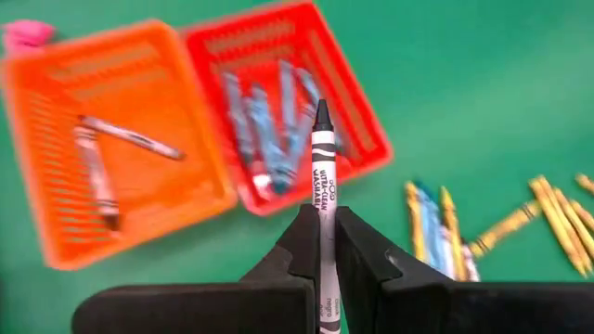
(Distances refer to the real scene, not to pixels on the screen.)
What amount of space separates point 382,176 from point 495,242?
120 mm

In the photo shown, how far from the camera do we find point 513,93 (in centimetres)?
31.8

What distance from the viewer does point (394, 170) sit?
281 mm

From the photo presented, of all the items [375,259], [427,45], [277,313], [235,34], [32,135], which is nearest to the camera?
[277,313]

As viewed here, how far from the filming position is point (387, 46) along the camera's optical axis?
312mm

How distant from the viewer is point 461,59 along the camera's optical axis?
0.32 m

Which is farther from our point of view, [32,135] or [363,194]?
[363,194]

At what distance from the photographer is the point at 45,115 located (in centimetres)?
21.7

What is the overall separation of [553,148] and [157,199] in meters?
0.39

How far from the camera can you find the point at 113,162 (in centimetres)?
24.8

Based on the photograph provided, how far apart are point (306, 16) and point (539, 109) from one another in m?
0.27

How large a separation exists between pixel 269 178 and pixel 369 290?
7.76 inches

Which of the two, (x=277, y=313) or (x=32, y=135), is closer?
(x=277, y=313)

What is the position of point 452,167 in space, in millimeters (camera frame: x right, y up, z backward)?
(147, 3, -289)

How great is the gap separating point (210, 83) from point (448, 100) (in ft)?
0.77

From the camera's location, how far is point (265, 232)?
0.833 ft

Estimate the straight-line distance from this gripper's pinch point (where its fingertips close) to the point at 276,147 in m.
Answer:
0.16

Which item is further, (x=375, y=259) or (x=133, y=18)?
(x=133, y=18)

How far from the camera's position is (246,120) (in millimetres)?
265

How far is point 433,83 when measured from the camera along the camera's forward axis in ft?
1.01

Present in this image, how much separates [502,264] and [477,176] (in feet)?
0.27

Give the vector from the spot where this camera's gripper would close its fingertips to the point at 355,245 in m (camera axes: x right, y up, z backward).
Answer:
(0.004, 0.000, 0.035)

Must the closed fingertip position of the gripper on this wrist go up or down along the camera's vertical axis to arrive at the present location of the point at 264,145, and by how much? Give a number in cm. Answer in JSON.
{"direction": "up", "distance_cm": 4.0}

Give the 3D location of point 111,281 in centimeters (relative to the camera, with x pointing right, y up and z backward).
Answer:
(-14.6, -8.6, -23.1)

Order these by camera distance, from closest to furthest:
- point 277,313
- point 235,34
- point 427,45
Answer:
1. point 277,313
2. point 235,34
3. point 427,45

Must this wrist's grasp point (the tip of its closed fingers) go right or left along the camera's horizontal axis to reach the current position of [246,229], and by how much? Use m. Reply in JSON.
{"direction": "left", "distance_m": 0.055}

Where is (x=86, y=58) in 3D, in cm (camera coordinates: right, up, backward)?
(-16.1, 8.4, -22.4)
